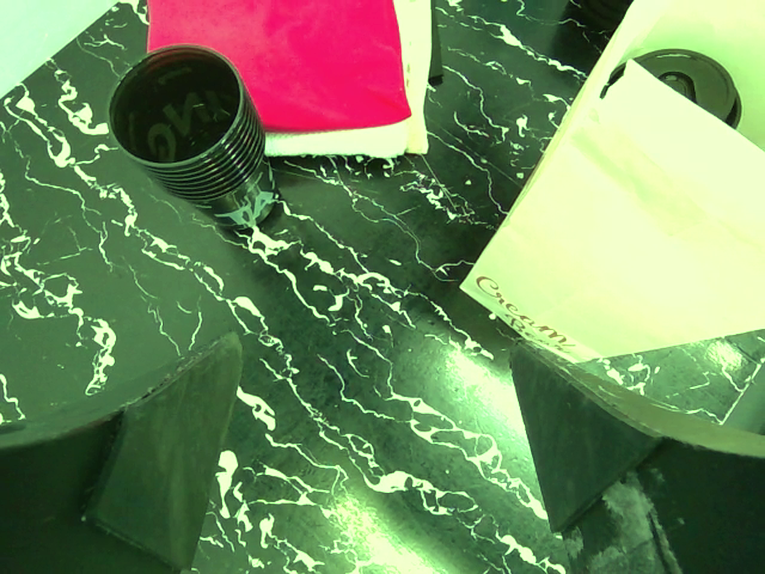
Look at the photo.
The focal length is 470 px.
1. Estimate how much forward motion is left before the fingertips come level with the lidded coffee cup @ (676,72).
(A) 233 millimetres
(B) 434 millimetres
(A)
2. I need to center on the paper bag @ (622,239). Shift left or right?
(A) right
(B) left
(A)
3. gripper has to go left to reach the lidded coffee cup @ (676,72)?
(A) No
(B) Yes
(A)
